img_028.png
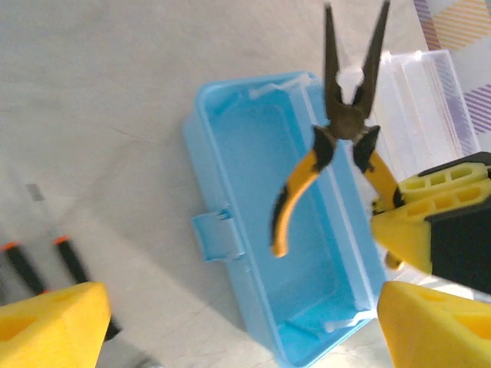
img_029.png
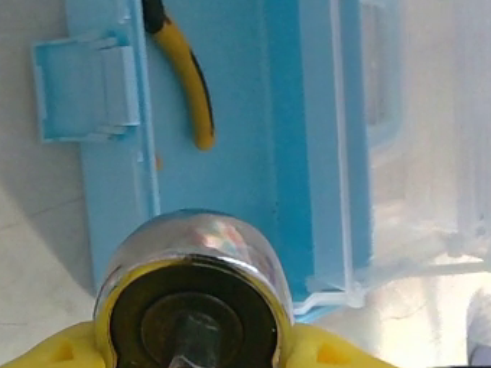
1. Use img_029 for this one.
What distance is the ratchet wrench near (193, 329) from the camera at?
3.2 inches.
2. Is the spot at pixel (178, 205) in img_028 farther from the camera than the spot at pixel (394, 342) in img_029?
Nope.
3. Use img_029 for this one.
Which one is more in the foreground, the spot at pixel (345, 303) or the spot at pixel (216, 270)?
The spot at pixel (216, 270).
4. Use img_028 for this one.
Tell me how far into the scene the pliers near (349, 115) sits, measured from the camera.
6.4 inches.
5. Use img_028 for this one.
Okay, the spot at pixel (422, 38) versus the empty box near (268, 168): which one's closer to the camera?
The empty box near (268, 168).
